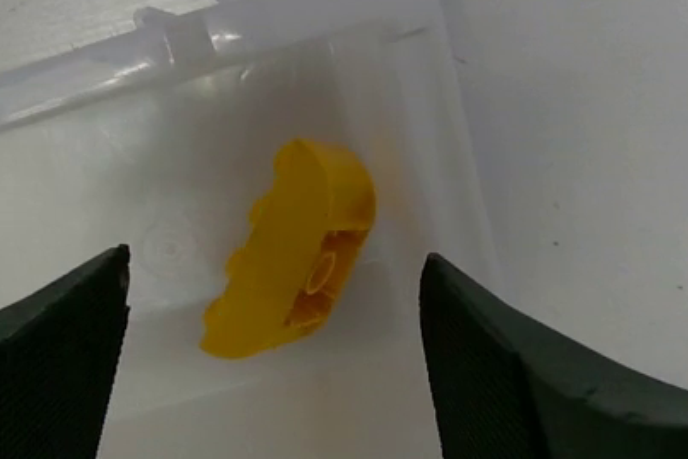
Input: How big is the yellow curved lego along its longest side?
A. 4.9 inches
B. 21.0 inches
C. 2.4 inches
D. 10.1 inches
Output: C. 2.4 inches
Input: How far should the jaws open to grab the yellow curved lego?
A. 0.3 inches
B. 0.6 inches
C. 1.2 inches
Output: C. 1.2 inches
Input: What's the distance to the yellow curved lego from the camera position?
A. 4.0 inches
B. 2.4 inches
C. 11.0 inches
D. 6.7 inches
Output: D. 6.7 inches
